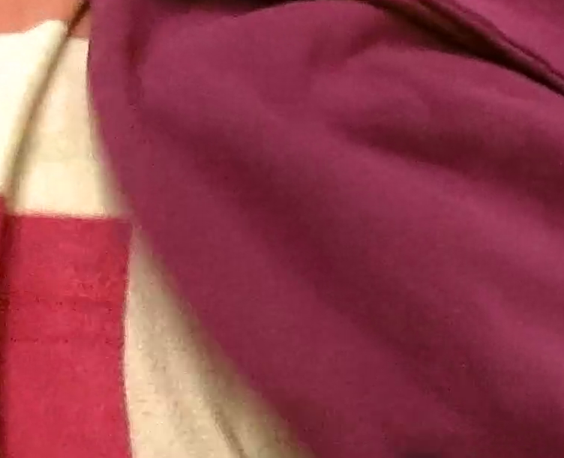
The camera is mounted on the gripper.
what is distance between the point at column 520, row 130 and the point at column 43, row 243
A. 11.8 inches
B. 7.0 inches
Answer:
B
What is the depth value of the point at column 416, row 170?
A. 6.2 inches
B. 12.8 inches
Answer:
A
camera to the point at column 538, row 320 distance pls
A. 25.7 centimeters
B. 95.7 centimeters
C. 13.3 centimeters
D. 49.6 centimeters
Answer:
C
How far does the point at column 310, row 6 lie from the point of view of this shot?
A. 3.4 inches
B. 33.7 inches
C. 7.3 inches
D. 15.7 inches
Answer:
C
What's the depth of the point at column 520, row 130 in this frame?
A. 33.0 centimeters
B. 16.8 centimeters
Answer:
B
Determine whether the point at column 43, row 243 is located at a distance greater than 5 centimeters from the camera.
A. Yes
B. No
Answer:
A
